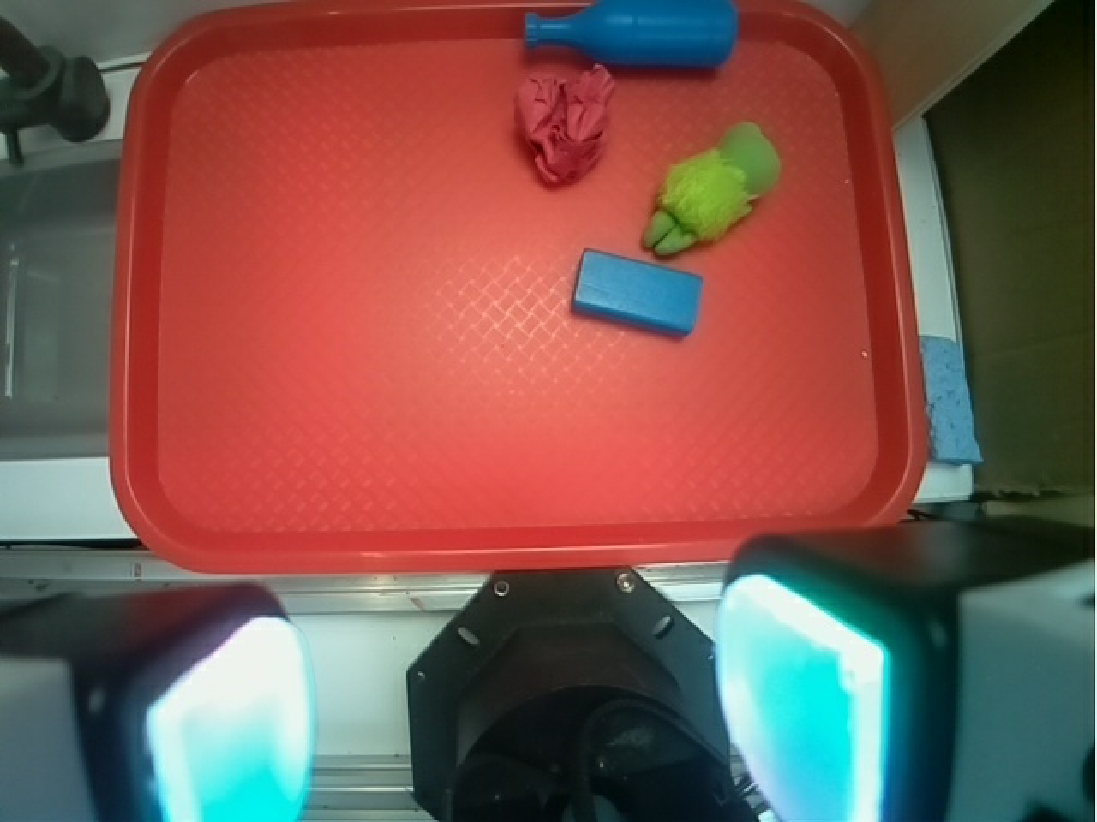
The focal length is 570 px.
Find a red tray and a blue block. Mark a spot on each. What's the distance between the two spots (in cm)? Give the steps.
Red tray: pixel (343, 447), depth ≈ 28.5 cm
Blue block: pixel (636, 291), depth ≈ 27.7 cm
Offset across the image ≈ 16.6 cm
Depth offset = 28.5 - 27.7 = 0.8 cm
Total distance = √(offset across the image² + depth offset²) = √(16.6² + 0.8²) = 16.6 cm
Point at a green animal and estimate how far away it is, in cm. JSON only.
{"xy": [712, 187], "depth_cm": 26.7}
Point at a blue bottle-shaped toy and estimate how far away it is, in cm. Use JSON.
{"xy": [640, 33], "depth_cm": 27.8}
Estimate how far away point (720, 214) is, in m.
0.271
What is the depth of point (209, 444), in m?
0.285
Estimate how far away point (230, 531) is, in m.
0.282
